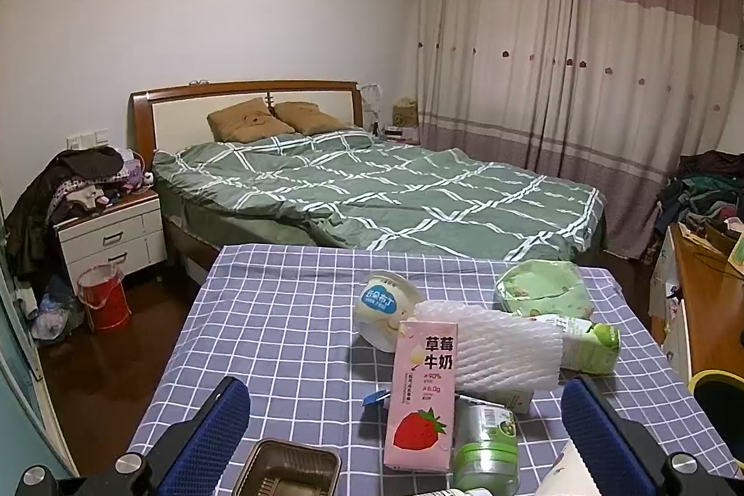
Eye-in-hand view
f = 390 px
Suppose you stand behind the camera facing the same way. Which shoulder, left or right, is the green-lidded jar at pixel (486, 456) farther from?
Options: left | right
left

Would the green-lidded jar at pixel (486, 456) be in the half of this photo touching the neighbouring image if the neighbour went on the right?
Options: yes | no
yes

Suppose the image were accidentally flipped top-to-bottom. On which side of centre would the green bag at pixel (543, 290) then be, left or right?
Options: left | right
right

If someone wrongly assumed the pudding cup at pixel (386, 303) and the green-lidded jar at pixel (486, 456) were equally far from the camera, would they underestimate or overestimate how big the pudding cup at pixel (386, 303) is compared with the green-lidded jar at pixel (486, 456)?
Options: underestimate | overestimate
underestimate

